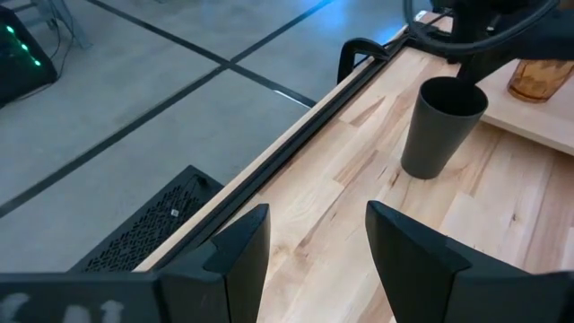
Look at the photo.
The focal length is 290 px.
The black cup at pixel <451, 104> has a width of 0.068 metres.
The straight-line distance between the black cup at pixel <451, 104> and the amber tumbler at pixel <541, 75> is 0.175 metres.
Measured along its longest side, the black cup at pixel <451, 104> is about 0.140 metres.
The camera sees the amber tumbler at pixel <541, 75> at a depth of 0.431 metres.
